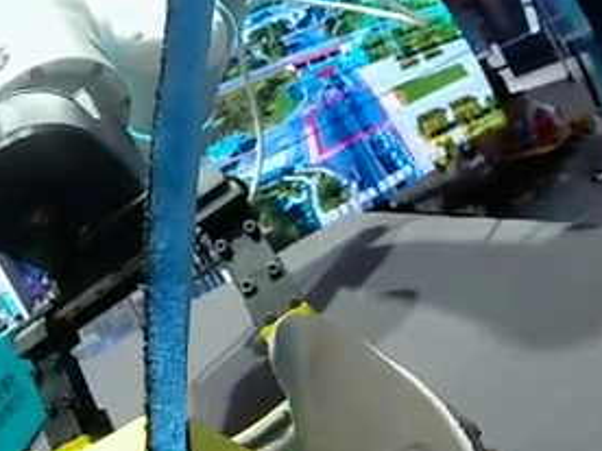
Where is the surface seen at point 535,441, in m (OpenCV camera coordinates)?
(0.114, 0.093, 0.177)

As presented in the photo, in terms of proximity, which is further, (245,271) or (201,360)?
(201,360)

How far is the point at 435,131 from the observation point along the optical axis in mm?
2613

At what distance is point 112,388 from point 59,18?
0.506 meters

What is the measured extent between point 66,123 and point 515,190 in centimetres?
300.7

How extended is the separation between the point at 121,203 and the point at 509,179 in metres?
3.258

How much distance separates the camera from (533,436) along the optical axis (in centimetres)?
18.0

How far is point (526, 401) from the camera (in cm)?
20.5

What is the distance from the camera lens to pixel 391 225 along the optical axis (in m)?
0.683

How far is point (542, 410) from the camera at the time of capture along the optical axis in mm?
193

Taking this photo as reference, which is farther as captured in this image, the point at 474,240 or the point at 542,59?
the point at 542,59

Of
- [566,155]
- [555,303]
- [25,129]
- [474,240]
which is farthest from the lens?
[566,155]

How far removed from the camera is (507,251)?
0.384 metres

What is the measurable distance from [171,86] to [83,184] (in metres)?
0.111

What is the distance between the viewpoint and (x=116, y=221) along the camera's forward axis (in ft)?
0.618

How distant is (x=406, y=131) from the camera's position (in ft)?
8.398

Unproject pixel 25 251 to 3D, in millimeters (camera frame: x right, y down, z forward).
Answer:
(-112, 10, 166)

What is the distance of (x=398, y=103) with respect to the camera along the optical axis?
2534 millimetres

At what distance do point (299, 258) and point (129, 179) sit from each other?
61.5cm

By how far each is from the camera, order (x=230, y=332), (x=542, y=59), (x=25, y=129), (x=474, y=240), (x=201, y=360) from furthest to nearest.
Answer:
(x=542, y=59), (x=230, y=332), (x=201, y=360), (x=474, y=240), (x=25, y=129)

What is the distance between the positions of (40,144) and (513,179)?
3.254 metres

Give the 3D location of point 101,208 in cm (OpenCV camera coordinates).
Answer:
(-8.2, -0.8, 18.0)

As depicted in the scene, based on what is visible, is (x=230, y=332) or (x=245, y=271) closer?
(x=245, y=271)
